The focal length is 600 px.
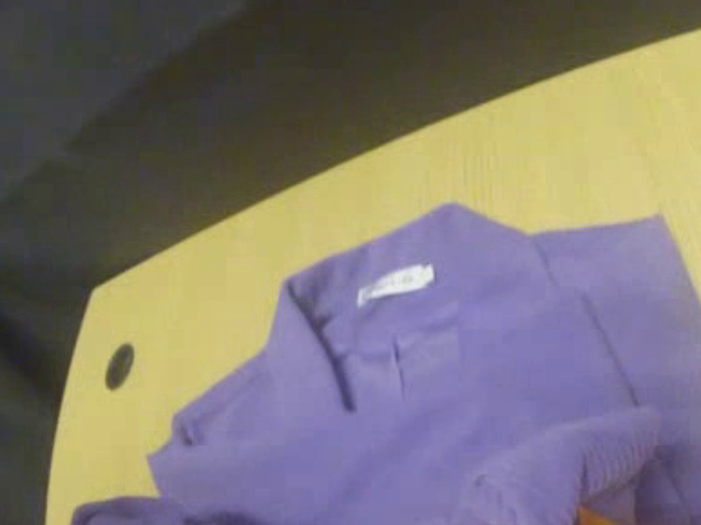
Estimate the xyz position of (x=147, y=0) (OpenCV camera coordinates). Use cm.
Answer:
(-16.4, -20.6, 36.7)

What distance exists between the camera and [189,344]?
49.6 cm

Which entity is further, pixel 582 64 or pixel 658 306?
pixel 582 64

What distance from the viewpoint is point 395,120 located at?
44.4 centimetres

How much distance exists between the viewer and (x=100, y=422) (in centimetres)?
53.9

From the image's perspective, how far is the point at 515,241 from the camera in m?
0.309

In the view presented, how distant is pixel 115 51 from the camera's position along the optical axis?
0.410 metres

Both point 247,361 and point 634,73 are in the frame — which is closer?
point 634,73

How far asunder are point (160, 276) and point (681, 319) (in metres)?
0.524

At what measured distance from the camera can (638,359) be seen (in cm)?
23.0

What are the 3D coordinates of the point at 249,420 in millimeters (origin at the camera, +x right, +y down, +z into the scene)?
(-73, 116, 372)

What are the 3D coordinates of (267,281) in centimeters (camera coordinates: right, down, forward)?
(-6.9, 1.7, 47.0)

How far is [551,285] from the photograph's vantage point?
277mm

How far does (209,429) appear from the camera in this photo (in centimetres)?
40.0

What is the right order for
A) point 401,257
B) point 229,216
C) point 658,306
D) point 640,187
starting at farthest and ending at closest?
point 229,216 → point 401,257 → point 640,187 → point 658,306

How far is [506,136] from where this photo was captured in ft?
1.256

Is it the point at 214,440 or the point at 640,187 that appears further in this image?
the point at 214,440

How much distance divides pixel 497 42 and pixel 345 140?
0.156 meters

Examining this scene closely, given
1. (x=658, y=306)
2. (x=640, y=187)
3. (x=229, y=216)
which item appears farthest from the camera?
(x=229, y=216)

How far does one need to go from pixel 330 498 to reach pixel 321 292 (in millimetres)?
151

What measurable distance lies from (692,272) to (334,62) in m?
0.292

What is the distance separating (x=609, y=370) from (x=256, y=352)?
0.882 ft

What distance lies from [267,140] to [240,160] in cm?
4.0
